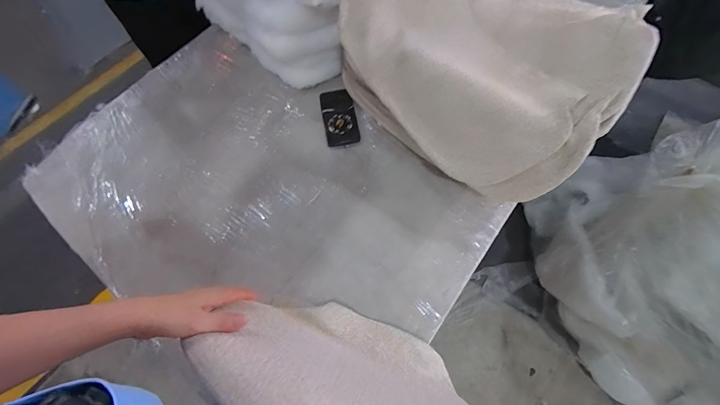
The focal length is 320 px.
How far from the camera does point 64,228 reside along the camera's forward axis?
71.5 centimetres

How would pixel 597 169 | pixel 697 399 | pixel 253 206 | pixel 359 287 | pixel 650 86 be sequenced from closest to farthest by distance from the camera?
1. pixel 359 287
2. pixel 253 206
3. pixel 697 399
4. pixel 597 169
5. pixel 650 86

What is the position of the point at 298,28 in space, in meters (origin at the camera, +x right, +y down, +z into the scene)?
(-0.135, -0.382, 0.705)

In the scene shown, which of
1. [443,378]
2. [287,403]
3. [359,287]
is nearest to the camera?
[287,403]

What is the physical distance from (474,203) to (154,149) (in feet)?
2.551

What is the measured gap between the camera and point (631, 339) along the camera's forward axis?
91.1cm

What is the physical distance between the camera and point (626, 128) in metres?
1.578

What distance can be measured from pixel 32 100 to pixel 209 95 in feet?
6.670

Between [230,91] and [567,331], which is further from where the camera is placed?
[567,331]

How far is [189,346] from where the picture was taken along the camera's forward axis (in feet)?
1.337

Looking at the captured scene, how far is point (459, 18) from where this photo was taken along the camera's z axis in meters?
0.604

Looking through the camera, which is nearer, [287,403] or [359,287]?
[287,403]

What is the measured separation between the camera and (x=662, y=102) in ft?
5.123

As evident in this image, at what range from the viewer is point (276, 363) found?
0.411 m

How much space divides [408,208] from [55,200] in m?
0.828

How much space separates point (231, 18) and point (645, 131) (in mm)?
1893

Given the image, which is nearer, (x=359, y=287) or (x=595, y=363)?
(x=359, y=287)

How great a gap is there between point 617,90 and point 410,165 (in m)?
0.364

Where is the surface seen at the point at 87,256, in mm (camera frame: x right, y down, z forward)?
(-564, 113, 664)

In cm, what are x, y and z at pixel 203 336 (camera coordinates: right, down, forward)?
(-20.4, 17.5, 41.9)

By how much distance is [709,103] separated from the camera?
1.505m

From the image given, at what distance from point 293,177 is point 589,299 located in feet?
3.244

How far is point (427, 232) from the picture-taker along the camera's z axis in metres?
0.650
